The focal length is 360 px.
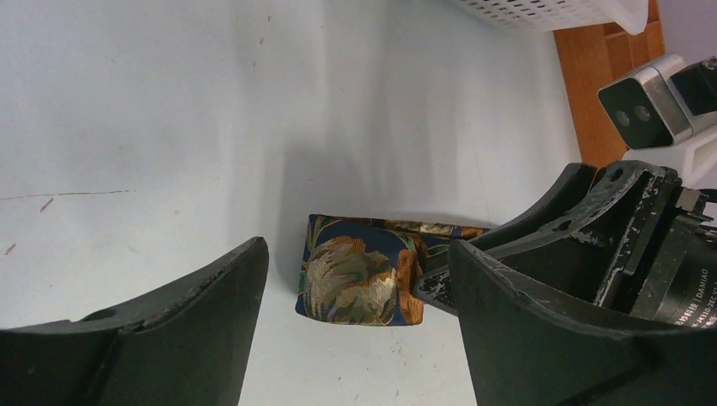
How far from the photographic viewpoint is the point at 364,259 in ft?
0.589

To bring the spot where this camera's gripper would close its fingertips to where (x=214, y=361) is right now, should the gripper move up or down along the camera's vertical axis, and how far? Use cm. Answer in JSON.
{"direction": "down", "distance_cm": 2.4}

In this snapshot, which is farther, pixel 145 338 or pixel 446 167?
pixel 446 167

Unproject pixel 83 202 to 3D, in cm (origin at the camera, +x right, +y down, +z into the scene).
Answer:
(-11.6, -0.1, 15.0)

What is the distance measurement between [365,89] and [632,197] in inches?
6.50

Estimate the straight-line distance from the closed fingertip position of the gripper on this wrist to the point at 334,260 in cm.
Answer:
3.2

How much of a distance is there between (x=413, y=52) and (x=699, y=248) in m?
0.212

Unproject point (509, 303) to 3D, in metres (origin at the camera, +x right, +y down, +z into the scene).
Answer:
(0.036, 0.024, 0.088)

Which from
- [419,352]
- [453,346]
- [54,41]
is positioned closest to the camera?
[54,41]

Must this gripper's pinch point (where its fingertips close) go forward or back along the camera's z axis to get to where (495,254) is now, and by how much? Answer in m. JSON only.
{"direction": "forward", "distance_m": 0.031}

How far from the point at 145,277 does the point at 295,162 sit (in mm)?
96

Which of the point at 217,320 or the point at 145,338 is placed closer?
the point at 145,338

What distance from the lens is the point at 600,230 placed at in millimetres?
165

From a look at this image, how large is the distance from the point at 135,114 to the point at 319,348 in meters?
0.157

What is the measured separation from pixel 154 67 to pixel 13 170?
0.070 meters

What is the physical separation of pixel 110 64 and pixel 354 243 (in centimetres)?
13.6

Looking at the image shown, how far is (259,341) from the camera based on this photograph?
0.193 m

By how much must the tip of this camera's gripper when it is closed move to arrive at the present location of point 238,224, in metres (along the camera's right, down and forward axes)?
(-0.061, -0.007, 0.040)

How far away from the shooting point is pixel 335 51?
0.766ft

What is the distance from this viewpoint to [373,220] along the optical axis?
9.52 inches

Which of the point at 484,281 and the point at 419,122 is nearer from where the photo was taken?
the point at 484,281

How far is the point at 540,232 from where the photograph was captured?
0.603ft

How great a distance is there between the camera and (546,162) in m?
0.405

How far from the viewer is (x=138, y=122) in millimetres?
164

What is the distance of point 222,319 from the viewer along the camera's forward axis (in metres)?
0.101

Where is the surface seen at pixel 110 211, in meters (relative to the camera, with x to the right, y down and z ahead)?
(-0.108, 0.003, 0.156)

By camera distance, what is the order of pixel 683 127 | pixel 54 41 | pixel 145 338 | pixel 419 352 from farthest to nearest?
pixel 419 352 → pixel 683 127 → pixel 54 41 → pixel 145 338
